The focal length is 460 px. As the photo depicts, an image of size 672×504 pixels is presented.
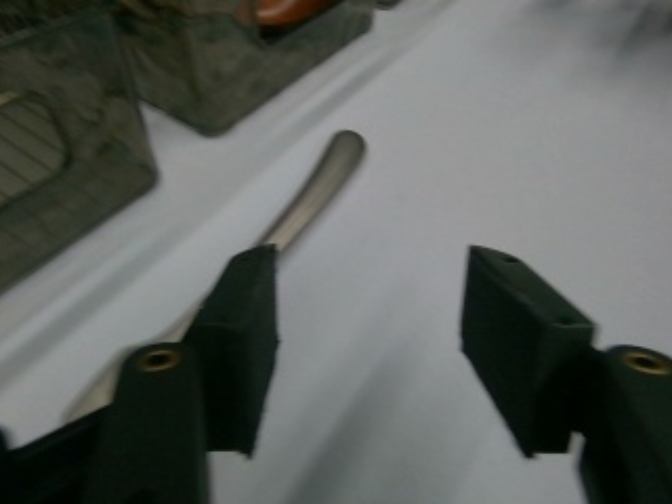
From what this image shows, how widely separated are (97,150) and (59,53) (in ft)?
0.120

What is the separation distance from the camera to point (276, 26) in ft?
0.851

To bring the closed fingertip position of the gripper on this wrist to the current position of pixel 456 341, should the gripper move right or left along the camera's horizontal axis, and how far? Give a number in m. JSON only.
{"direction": "right", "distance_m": 0.034}

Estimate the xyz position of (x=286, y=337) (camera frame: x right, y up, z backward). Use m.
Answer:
(-0.017, -0.029, -0.158)

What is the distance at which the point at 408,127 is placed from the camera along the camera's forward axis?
235mm

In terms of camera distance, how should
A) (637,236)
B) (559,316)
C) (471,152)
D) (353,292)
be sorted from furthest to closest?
(471,152)
(637,236)
(353,292)
(559,316)

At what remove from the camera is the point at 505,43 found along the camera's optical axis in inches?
11.58

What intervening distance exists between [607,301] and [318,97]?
0.169 m

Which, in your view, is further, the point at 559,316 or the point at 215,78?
the point at 215,78

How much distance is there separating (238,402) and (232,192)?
0.462ft

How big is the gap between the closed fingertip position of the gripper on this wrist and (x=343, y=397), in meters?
0.051

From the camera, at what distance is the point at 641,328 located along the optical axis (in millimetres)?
167

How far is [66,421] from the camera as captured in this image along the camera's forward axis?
0.126m

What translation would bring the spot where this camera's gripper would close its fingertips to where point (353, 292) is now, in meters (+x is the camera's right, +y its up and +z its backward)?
(-0.002, -0.008, -0.057)

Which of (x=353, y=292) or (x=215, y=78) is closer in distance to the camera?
(x=353, y=292)

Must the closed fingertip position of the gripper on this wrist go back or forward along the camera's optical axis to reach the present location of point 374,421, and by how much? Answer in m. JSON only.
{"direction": "forward", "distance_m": 0.028}

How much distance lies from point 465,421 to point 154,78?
7.75 inches

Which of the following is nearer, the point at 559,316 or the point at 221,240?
the point at 559,316

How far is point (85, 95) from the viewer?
0.495ft

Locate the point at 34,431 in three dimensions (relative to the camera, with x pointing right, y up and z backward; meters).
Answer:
(-0.087, -0.052, -0.130)

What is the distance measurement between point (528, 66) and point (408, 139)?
111 mm

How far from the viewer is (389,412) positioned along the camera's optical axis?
0.143m

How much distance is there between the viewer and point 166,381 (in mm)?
63

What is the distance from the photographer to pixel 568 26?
31.2cm

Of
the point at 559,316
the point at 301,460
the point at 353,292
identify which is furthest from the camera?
the point at 353,292

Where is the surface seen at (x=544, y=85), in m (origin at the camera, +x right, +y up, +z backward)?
(0.122, 0.098, -0.267)

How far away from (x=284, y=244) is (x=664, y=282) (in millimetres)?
152
